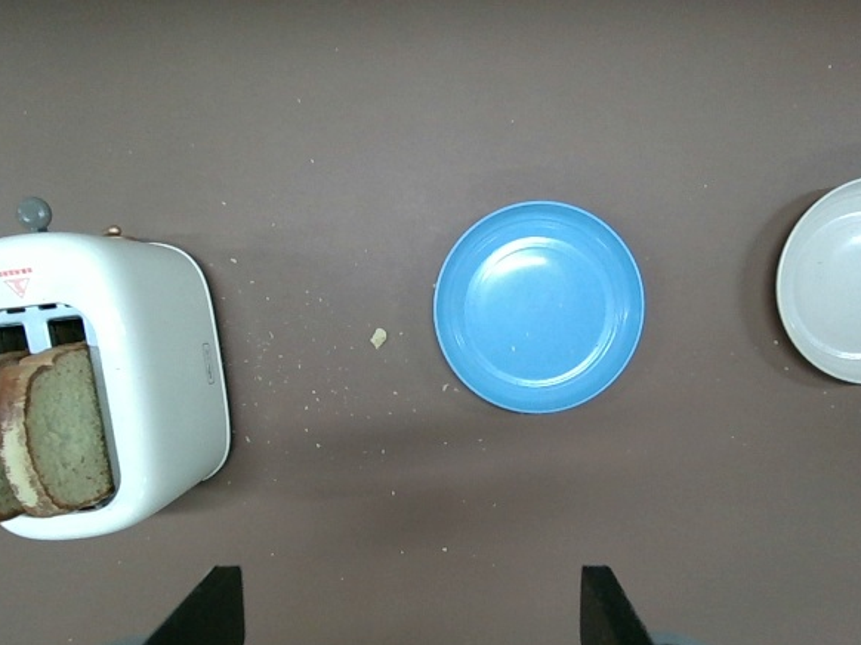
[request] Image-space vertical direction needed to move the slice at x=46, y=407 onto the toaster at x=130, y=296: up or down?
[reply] up
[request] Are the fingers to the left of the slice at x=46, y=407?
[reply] no
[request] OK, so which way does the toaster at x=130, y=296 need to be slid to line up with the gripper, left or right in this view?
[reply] right
